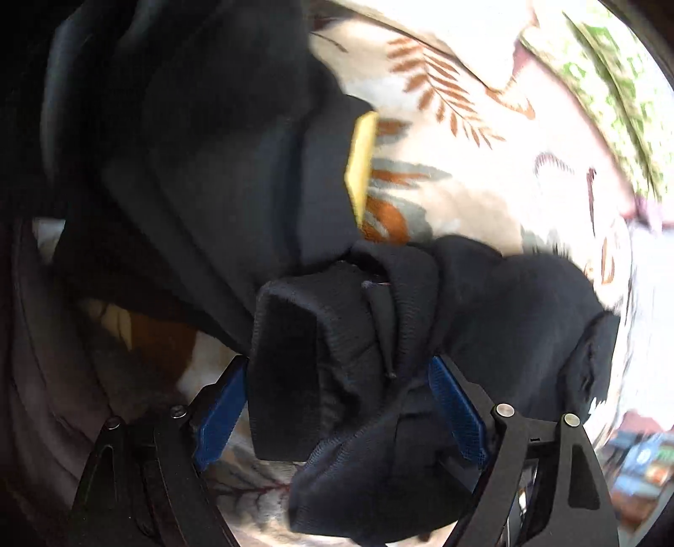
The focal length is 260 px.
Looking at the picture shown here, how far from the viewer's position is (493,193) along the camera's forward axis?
9.32 inches

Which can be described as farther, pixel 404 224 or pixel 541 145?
pixel 541 145

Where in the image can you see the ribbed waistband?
(328, 328)

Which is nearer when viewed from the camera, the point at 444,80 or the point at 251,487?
the point at 251,487

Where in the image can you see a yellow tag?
(360, 164)

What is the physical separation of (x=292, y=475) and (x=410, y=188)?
0.811 feet

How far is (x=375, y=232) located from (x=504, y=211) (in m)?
0.171

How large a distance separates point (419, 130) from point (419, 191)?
0.232 ft

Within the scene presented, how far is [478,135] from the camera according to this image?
0.785 ft

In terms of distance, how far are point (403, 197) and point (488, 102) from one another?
24.5cm

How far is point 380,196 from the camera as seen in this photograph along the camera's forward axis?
0.627 feet

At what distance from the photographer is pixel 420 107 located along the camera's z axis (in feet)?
0.697

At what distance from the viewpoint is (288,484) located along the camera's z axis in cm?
15.5

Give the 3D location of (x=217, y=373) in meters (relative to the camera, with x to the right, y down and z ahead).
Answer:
(-0.078, 0.056, 0.148)

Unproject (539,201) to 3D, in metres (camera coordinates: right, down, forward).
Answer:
(0.279, -0.118, 0.270)

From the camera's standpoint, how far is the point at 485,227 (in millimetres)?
227

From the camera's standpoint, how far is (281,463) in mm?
155

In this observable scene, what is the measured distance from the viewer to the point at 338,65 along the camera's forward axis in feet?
0.613
